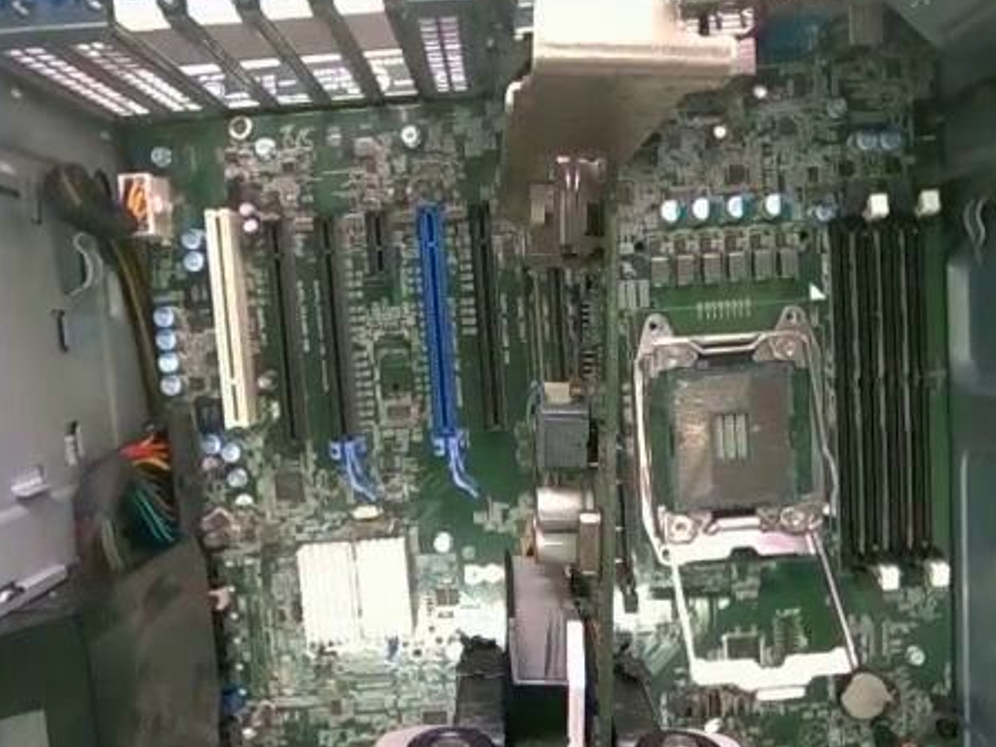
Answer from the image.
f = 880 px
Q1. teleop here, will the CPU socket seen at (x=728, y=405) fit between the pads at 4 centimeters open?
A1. nope

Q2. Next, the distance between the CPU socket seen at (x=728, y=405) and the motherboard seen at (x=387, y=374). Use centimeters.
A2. About 13.9 centimeters, straight-line.

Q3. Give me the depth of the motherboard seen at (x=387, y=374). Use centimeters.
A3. That's 35.7 centimeters.

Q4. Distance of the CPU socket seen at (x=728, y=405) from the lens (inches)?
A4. Around 14.0 inches.

